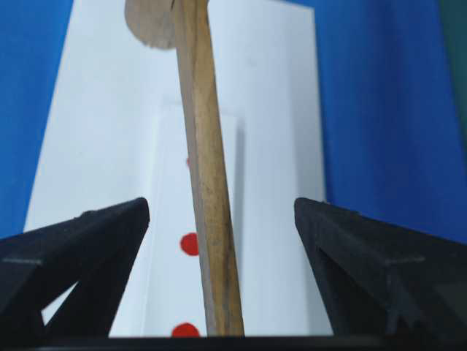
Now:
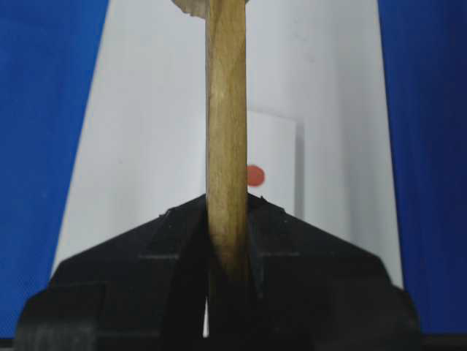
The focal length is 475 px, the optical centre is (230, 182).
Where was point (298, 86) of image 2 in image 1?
[240, 88]
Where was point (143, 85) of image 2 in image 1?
[102, 86]
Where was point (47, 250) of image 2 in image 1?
[16, 230]
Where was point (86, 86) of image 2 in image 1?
[50, 86]
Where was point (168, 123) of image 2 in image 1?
[124, 120]
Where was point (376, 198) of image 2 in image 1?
[307, 186]
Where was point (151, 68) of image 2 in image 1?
[109, 71]
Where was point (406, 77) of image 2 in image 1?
[337, 81]
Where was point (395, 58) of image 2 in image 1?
[328, 64]
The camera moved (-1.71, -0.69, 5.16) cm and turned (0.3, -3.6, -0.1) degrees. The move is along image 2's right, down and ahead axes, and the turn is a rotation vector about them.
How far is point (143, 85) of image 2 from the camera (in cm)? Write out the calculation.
Match in image 1: (102, 86)
Lens distortion: small
With the camera's turn undone = (102, 86) rotated by (-0.3, 3.6, 0.1) degrees = (134, 90)
Shift in x = 134 - 143 = -9 px, too small to triangulate
Estimated depth ≈ 35.5 cm
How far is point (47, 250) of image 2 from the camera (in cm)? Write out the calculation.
Match in image 1: (16, 230)
Lens distortion: small
With the camera's turn undone = (16, 230) rotated by (-0.3, 3.6, 0.1) degrees = (51, 231)
Shift in y = 231 - 250 = -19 px
Pixels from centre = 231 - 182 = 49 px
Depth = (focal length × move down - pixels from centre × move ahead) / shift = (475 × (-0.69) - 49 × 5.16) / (-19) = (-327.75 - 252.84) / (-19) = -580.59 / (-19) = 30.6 cm
